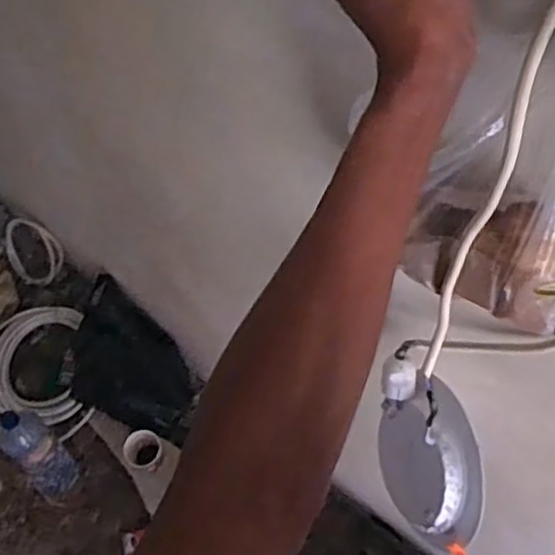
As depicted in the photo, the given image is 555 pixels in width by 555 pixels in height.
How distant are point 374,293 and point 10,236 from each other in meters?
1.515

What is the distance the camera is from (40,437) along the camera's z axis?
4.416 ft

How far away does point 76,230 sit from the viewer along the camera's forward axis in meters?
1.573

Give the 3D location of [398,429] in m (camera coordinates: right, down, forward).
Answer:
(0.128, 0.157, 0.761)

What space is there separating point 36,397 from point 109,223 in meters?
0.408

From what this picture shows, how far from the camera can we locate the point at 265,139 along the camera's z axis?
75.2 centimetres

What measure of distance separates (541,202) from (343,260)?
0.160 m

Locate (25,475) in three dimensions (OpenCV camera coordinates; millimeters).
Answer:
(-515, 397, 1496)

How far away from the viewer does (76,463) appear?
5.107 feet

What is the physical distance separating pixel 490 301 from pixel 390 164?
203mm

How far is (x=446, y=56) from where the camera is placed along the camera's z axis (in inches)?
13.65

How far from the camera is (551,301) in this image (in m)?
0.496

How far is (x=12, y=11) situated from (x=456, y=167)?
65.71 inches

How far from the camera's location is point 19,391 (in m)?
1.565

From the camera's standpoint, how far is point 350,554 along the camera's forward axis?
1311 millimetres

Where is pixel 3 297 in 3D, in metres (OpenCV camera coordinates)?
(-0.632, 0.039, 1.649)

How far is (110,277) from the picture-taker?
5.098 ft
